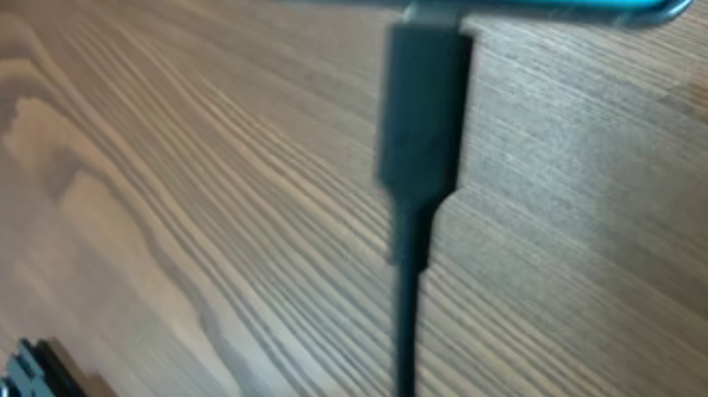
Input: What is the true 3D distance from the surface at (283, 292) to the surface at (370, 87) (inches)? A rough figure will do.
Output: approx. 5 inches
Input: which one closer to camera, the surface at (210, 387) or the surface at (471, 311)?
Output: the surface at (471, 311)
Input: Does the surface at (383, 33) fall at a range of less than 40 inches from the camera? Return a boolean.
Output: true
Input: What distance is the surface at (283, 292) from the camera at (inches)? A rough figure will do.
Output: approx. 17 inches
